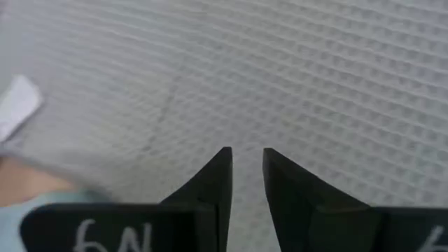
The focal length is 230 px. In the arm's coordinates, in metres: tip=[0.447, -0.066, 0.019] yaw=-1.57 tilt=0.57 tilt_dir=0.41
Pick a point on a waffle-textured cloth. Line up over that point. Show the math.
Waffle-textured cloth: at (294, 76)
Going straight down, the gripper lands at: (250, 165)
Offset right in the picture ≈ 0.025 m
Offset up in the picture ≈ 0.048 m
Picture right, in the arm's axes = (cos(yaw), sin(yaw)) = (cos(-1.57), sin(-1.57)) = (0.001, -1.000)
Picture up, in the arm's axes = (-sin(yaw), cos(yaw)) = (1.000, 0.001)
Move = offset right · picture right + offset up · picture up = 0.025 · (0.001, -1.000) + 0.048 · (1.000, 0.001) = (0.048, -0.025) m
New position = tip + move = (0.447, -0.066) + (0.048, -0.025) = (0.495, -0.091) m
Length of the move = √(0.048² + (-0.025)²) = 0.054 m
Lined up already (within 0.02 m)? 0.054 ≥ 0.02, so no
